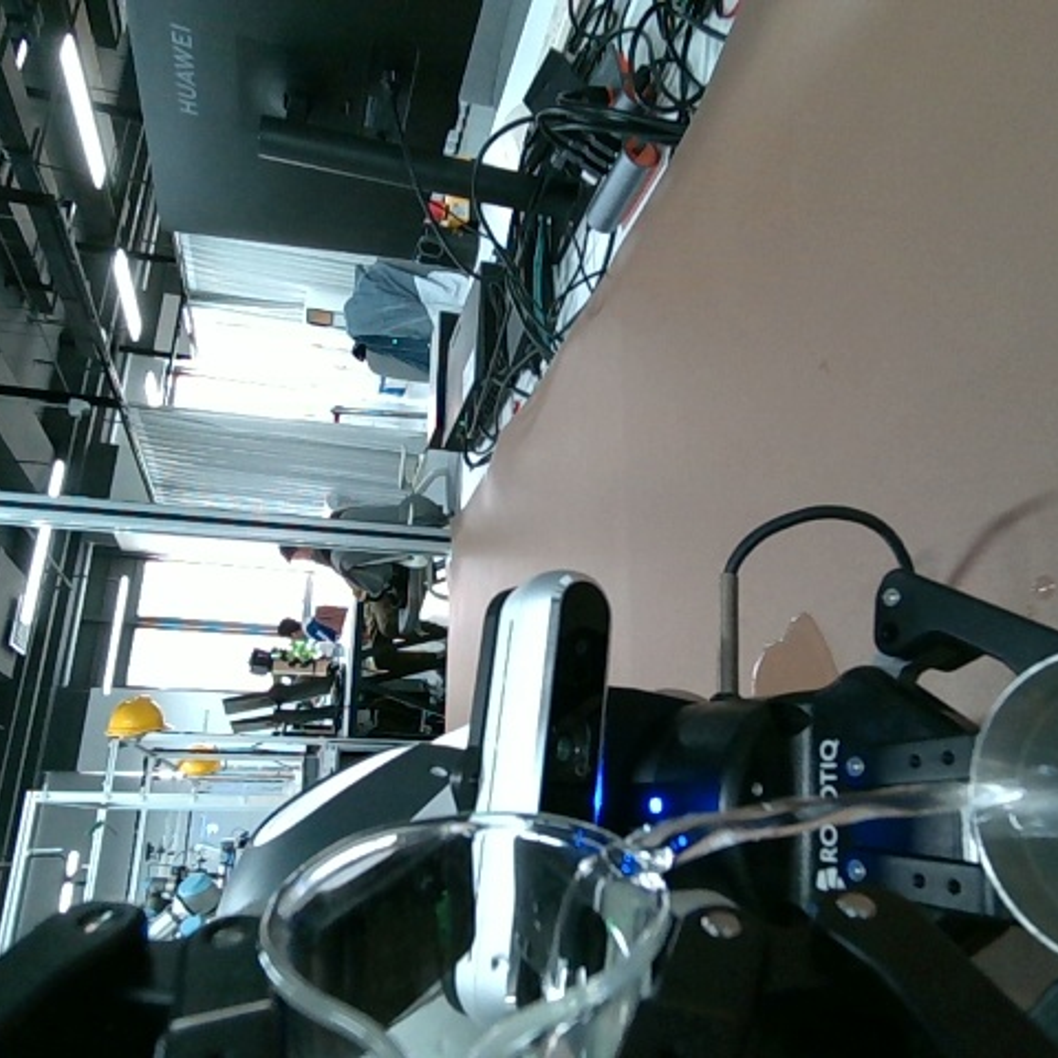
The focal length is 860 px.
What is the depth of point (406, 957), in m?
0.108
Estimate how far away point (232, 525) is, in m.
1.295
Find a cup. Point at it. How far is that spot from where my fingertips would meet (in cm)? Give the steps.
Where the fingertips would meet: at (500, 843), depth ≈ 16.4 cm
Cup: at (474, 935), depth ≈ 14.6 cm
Forward = object depth − fingertip depth = 14.6 − 16.4 = -1.8 cm
Right of the fingertips ≈ -0.3 cm
Down from the fingertips ≈ 0.9 cm
Distance = √(forward² + right² + down²) = √((-1.8)² + (-0.3)² + 0.9²) = 2.0 cm
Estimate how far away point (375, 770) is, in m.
0.271
